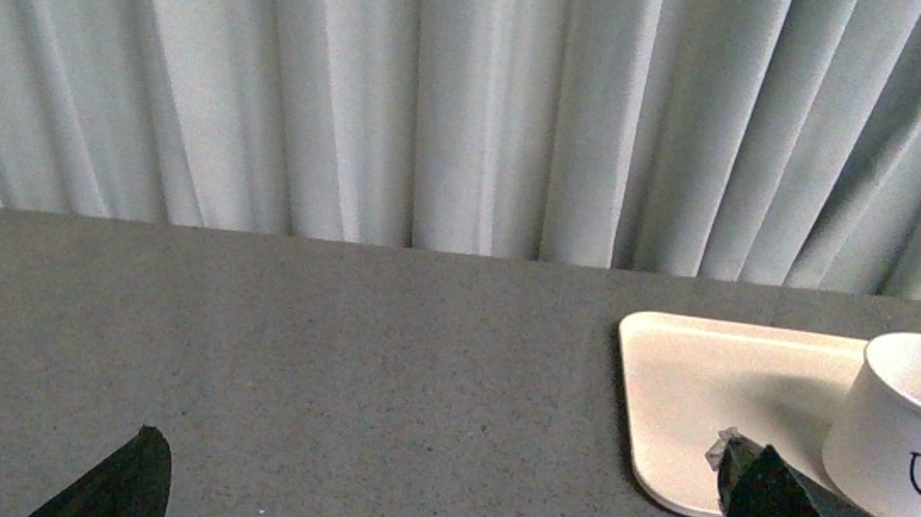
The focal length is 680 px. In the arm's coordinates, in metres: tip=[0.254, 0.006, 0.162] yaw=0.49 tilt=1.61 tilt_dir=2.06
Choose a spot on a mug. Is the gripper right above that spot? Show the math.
Mug: at (874, 441)
Where the gripper would land: below the image
Error right in the image: about 0.286 m
Error up in the image: about 0.227 m
Image right, in the arm's axes = (cos(yaw), sin(yaw)) = (cos(0.49), sin(0.49)) = (0.882, 0.471)
Image up, in the arm's axes = (-sin(yaw), cos(yaw)) = (-0.471, 0.882)
Move = error right * image right + error up * image up = 0.286 * (0.882, 0.471) + 0.227 * (-0.471, 0.882) = (0.145, 0.335) m
Target = tip + move = (0.254, 0.006) + (0.145, 0.335) = (0.399, 0.341) m
Distance to move = sqrt(0.145^2 + 0.335^2) = 0.365 m
Lined up (within 0.02 m)? 0.365 >= 0.02, so no
